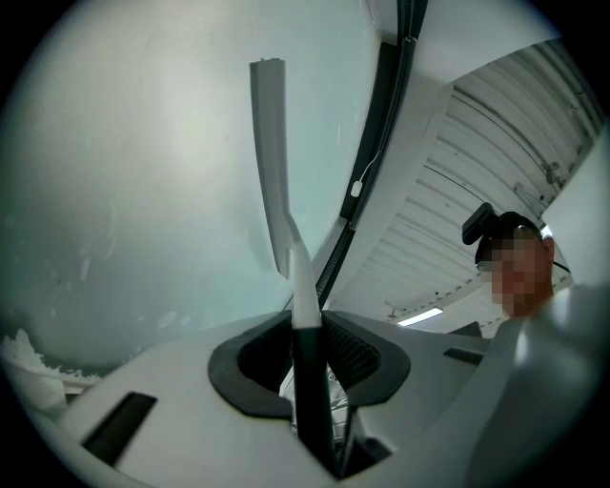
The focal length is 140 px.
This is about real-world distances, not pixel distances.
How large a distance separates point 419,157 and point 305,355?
1.515 meters

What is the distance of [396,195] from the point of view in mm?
1284

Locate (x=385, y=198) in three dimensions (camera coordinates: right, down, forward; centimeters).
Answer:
(78.5, -44.3, 131.1)

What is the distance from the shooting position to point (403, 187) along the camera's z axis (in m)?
1.204

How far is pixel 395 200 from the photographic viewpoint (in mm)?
1327

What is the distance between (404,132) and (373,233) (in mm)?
1164

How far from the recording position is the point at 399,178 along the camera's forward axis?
3.725 ft

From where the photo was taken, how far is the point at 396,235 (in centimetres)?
171.1

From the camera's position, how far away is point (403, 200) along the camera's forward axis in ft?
4.431

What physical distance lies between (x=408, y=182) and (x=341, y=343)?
1568 millimetres

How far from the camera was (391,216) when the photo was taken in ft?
4.888

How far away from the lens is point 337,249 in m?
0.661

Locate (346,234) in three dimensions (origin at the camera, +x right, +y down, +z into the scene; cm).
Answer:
(19.3, -3.8, 69.4)

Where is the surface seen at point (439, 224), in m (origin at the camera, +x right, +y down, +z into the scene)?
(1.560, -0.215, 1.335)

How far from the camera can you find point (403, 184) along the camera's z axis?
3.868 ft
